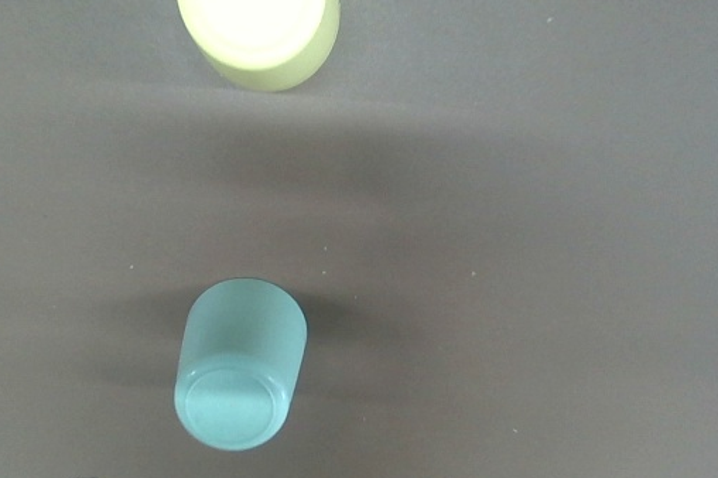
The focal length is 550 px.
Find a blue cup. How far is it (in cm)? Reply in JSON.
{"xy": [246, 328], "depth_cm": 28.5}
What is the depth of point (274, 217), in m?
0.316
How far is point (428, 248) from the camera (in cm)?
32.1
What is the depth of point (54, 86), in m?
0.291
